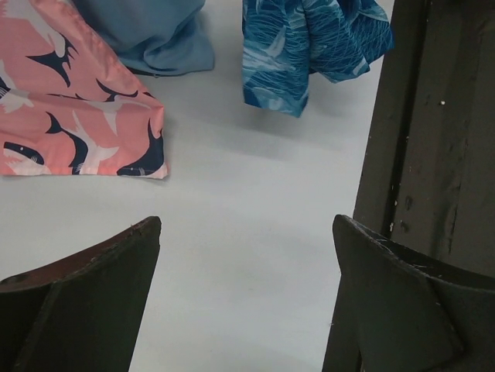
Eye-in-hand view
[request] Quick check: fingertips to the pink garment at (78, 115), along the approach axis, how far? Round it.
[reply] 26 cm.
[request] Which way should the end effector shift to line up with the pink garment, left or right?
[reply] Left.
